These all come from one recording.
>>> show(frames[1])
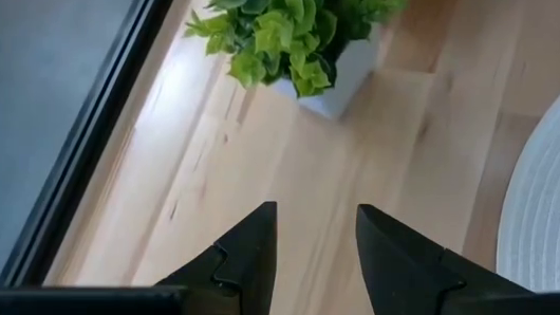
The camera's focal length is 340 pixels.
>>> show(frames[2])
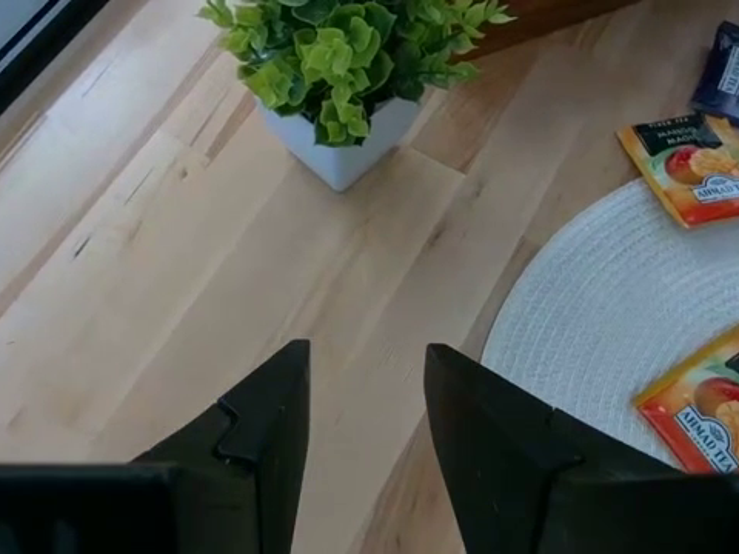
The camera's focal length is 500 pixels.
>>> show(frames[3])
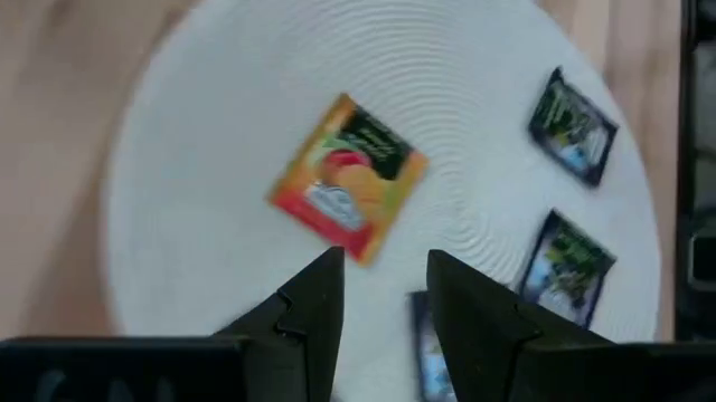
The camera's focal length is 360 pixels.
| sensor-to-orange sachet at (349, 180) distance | 206 millimeters |
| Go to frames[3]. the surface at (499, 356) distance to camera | 65 millimeters |
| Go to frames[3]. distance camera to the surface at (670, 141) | 319 millimeters |
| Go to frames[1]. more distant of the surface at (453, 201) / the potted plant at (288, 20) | The surface at (453, 201) |
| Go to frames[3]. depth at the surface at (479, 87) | 251 millimeters |
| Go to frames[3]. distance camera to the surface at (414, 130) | 227 millimeters |
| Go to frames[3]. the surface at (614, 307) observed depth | 263 millimeters |
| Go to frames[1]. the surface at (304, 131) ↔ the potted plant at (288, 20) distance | 131 millimeters |
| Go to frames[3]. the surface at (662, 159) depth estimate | 311 millimeters |
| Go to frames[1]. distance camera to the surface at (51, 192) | 326 millimeters |
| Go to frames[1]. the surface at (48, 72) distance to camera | 1799 millimeters |
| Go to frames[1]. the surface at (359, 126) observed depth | 247 millimeters |
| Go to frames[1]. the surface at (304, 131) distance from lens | 264 millimeters |
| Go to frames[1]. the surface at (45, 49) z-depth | 1866 millimeters |
